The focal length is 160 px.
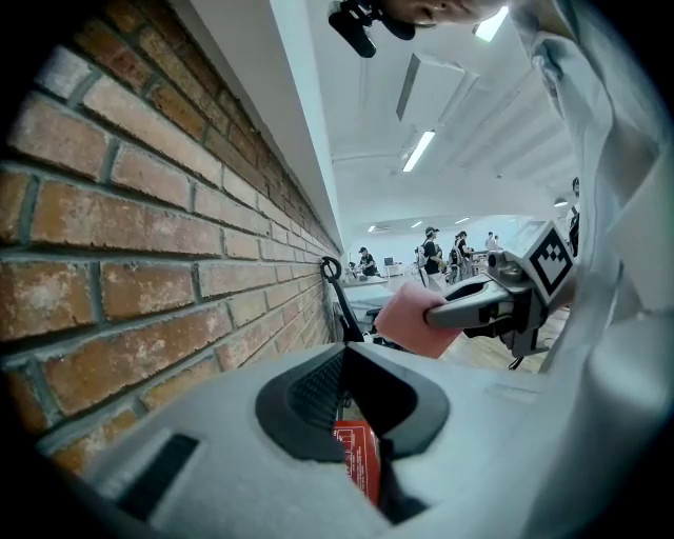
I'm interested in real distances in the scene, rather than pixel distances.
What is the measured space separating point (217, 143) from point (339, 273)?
88.3 centimetres

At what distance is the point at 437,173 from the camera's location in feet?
10.443

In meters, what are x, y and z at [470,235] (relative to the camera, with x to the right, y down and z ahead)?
(4.235, -1.010, 4.287)

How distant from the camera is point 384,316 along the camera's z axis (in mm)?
208

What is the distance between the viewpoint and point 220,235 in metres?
0.220

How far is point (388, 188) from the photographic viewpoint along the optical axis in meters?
3.522

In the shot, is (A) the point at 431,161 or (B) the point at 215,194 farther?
(A) the point at 431,161

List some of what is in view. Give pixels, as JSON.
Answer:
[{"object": "red strip", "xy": [356, 457]}]

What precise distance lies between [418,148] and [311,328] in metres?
3.011

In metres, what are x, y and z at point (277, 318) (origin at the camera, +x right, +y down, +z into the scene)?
(-0.158, 0.133, 0.379)

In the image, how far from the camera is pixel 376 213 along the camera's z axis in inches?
147.65

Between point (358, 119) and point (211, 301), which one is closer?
point (211, 301)

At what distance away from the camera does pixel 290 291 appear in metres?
0.497

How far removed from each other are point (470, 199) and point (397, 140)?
2.875 meters

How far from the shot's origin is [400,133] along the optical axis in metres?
1.925

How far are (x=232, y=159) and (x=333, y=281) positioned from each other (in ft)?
2.516

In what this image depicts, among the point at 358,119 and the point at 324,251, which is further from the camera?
the point at 358,119

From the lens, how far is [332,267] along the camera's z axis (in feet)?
3.783
